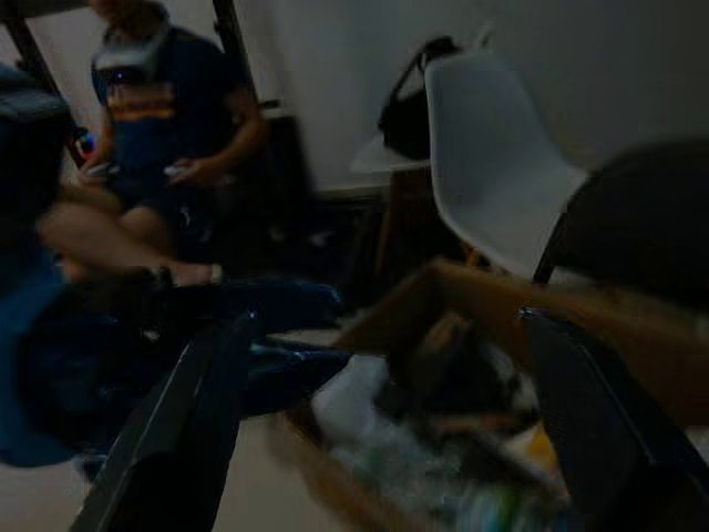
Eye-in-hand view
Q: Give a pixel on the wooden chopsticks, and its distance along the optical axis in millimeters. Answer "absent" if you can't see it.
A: absent
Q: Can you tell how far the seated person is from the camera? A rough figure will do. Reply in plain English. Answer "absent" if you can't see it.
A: Roughly 1144 mm from the viewpoint.
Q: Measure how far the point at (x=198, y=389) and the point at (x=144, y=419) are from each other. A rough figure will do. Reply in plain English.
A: I'd say 9 mm.
